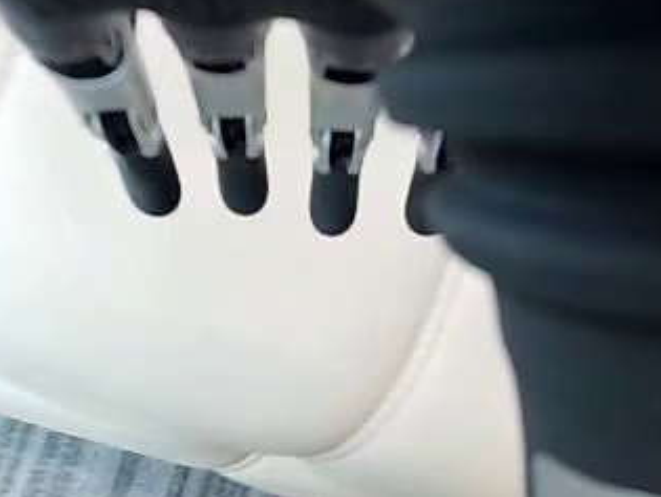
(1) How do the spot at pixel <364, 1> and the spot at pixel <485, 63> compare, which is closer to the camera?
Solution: The spot at pixel <485, 63>
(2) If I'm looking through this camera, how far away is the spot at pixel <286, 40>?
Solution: About 10.1 inches
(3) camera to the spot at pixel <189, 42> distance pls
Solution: About 4.6 inches
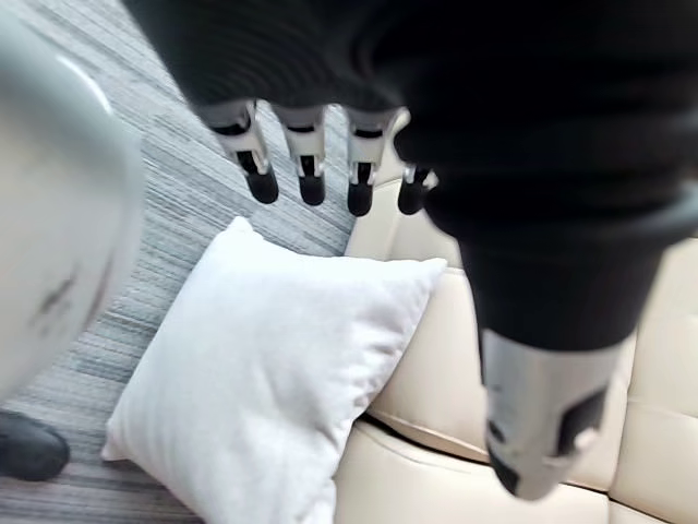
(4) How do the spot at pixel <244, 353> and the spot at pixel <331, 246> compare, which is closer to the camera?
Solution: The spot at pixel <244, 353>
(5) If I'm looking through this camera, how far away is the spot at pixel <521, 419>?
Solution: About 2.4 inches
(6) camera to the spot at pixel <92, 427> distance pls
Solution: About 18.2 inches
